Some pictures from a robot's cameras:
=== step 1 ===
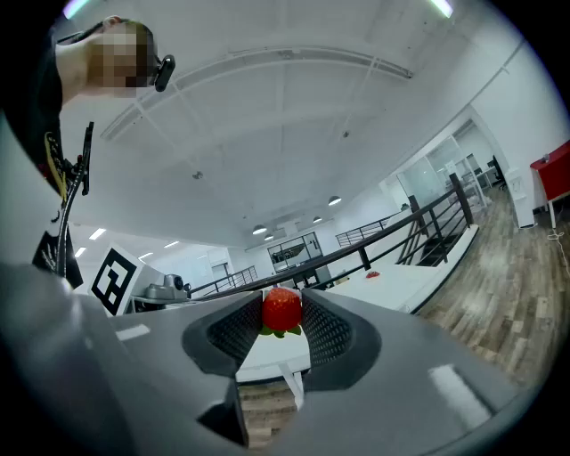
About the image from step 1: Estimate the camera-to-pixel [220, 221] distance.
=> 4.72 metres or so.
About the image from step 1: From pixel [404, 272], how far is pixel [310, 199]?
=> They're about 5.47 metres apart.
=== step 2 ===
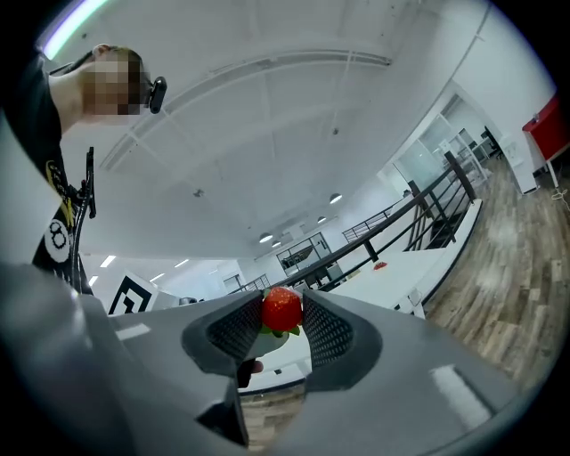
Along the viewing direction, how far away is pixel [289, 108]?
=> I'd estimate 2.27 metres.
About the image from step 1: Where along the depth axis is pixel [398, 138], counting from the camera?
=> 2.61 metres.
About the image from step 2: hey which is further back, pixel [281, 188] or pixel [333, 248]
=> Pixel [333, 248] sits farther back.
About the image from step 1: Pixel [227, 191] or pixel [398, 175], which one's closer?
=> Should be pixel [227, 191].
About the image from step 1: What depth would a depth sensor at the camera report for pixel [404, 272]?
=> About 0.71 metres from the camera.
